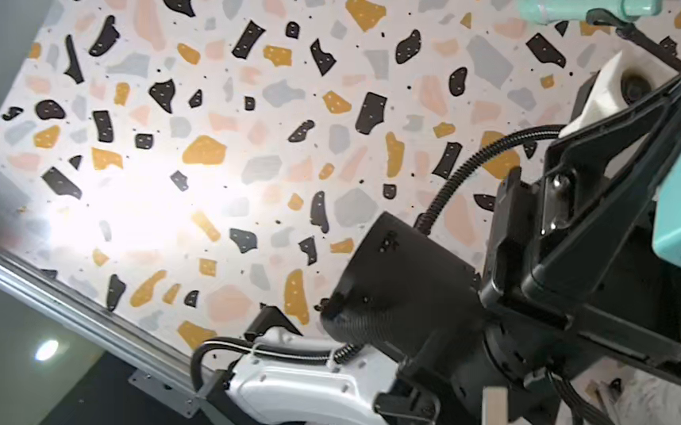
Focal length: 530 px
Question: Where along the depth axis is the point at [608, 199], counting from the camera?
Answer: approx. 15.5 centimetres

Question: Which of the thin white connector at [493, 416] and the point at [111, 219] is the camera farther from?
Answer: the point at [111, 219]

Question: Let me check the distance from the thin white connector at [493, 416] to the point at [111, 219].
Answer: approx. 85.9 centimetres

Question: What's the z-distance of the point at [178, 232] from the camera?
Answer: approx. 86.4 centimetres

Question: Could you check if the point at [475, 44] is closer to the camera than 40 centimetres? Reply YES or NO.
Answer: NO

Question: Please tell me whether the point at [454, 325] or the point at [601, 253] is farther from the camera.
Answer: the point at [454, 325]

